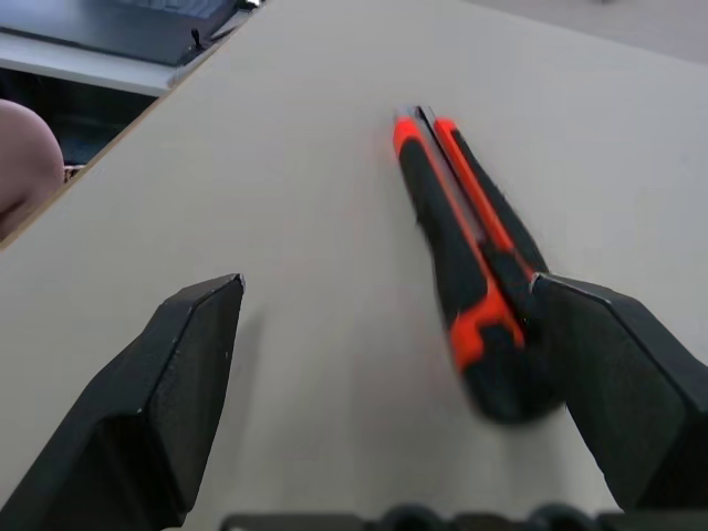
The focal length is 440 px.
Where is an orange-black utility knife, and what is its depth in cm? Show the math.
Pixel: (488, 259)
Edges: (436, 273), (535, 246)
Size in the image = sqrt((535 - 436)**2 + (273 - 246)**2) = 103 px
Real size ~ 3.6 cm
Distance = focal length * real size / size in the image = 440 * 3.6 / 103 = 15.4 cm
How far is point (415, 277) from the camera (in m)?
0.146
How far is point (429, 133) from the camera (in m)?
0.191
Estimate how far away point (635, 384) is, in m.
0.066
